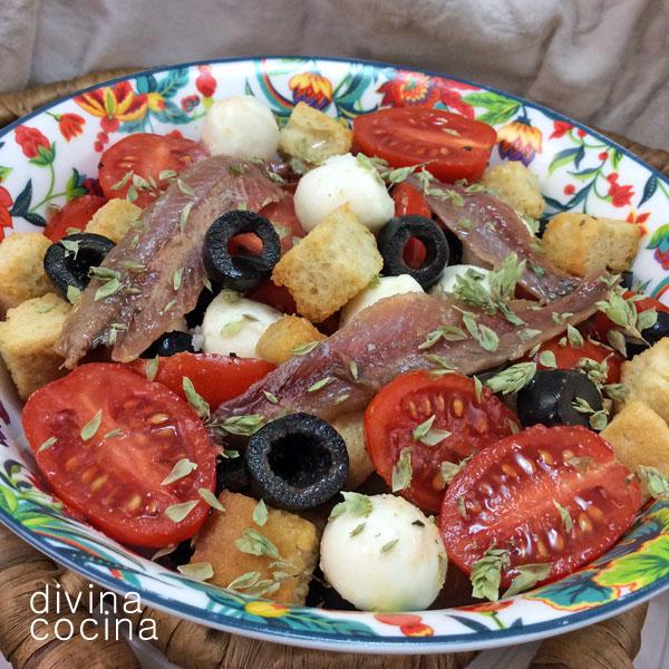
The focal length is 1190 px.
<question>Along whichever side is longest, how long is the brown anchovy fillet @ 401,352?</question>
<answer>8.4 cm</answer>
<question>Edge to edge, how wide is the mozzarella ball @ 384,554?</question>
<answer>2.3 cm</answer>
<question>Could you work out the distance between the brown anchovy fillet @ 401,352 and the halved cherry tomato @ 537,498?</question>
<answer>4.2 cm</answer>
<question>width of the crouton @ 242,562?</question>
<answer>2.2 cm</answer>
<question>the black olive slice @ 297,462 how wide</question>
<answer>1.9 cm</answer>
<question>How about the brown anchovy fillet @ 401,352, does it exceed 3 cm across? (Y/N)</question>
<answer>N</answer>
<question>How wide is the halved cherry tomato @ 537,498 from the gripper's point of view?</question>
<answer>2.8 cm</answer>
